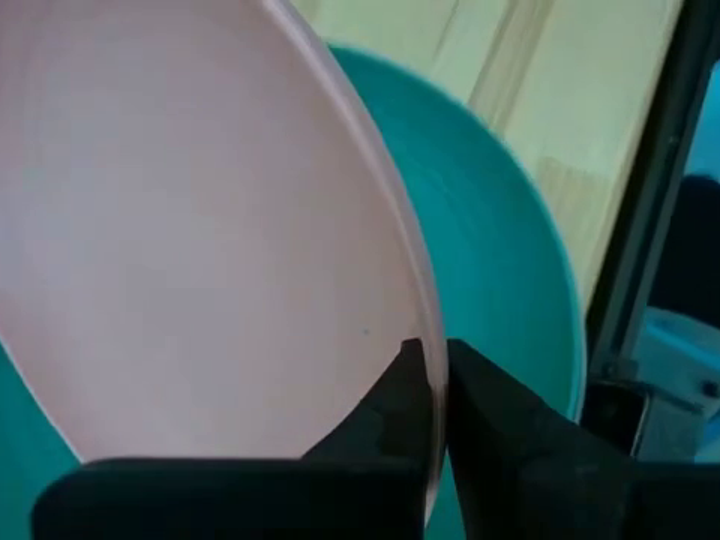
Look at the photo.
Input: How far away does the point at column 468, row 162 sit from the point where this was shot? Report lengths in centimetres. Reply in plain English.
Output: In this image, the depth of the point at column 468, row 162 is roughly 21.4 cm.
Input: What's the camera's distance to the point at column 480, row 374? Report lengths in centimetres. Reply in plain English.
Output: From the lens, the point at column 480, row 374 is about 8.5 cm away.
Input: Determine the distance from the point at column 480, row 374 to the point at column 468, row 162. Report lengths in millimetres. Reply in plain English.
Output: The estimated distance from the point at column 468, row 162 to the point at column 480, row 374 is 148 mm.
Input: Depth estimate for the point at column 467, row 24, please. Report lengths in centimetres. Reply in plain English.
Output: The point at column 467, row 24 sits 26.1 cm from the camera.
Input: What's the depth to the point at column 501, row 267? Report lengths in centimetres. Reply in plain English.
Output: In camera coordinates, the point at column 501, row 267 has a depth of 21.8 cm.
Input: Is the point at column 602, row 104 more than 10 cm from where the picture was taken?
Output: Yep.
